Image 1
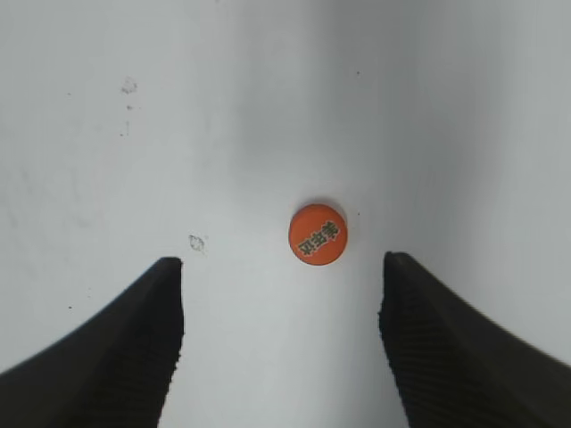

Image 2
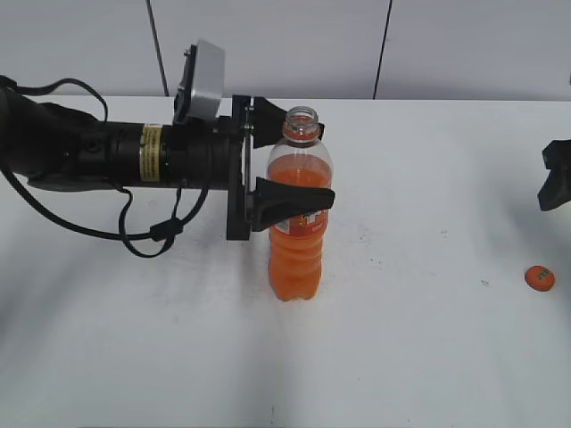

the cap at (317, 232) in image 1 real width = 3 cm
